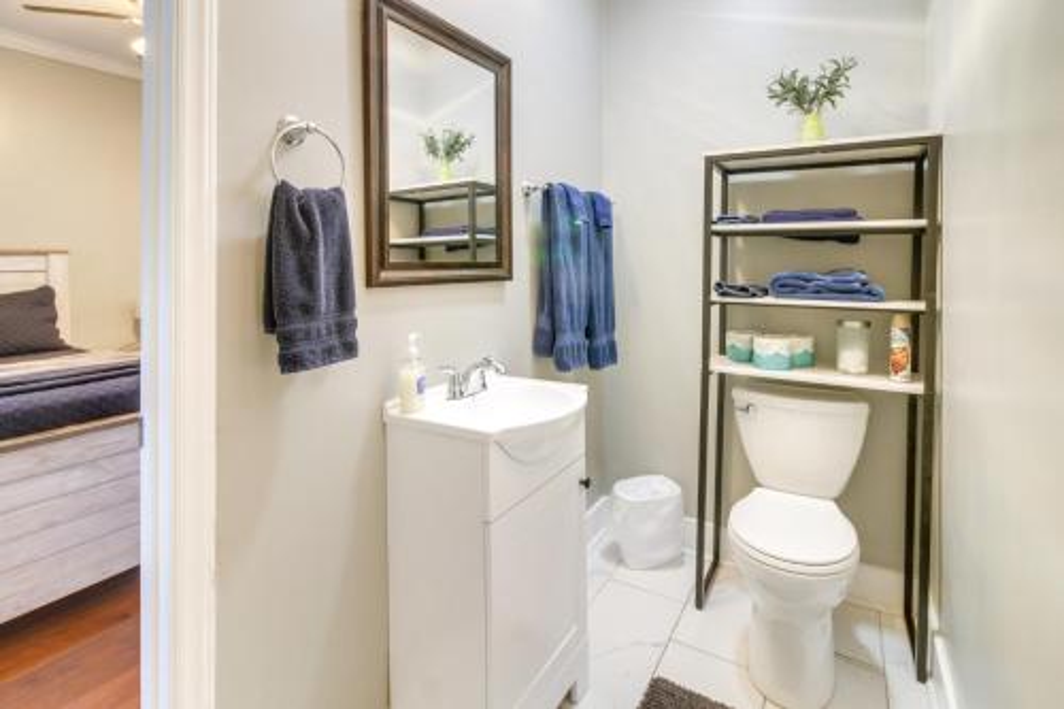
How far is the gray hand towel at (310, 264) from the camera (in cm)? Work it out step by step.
Edges: (287, 180), (297, 373)
Physical size ≈ 39.2 cm
Apparent size = √((297 - 287)² + (373 - 180)²) = 193 px
Focal length ≈ 580 px
Depth = focal length × physical size / apparent size = 580 × 39.2 / 193 = 117.8 cm
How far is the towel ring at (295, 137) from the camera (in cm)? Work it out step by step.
Edges: (269, 159), (346, 159)
Physical size ≈ 16.1 cm
Apparent size = 346 - 269 = 77 px
Depth = focal length × physical size / apparent size = 580 × 16.1 / 77 = 121.3 cm
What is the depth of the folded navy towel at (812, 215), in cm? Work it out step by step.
Edges: (760, 216), (859, 213)
Physical size ≈ 32.9 cm
Apparent size = √((859 - 760)² + (216 - 213)²) = 99 px
Depth = focal length × physical size / apparent size = 580 × 32.9 / 99 = 192.7 cm
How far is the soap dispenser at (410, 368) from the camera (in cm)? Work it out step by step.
Edges: (411, 332), (411, 413)
Physical size ≈ 20.0 cm
Apparent size = 413 - 332 = 81 px
Depth = focal length × physical size / apparent size = 580 × 20.0 / 81 = 143.2 cm
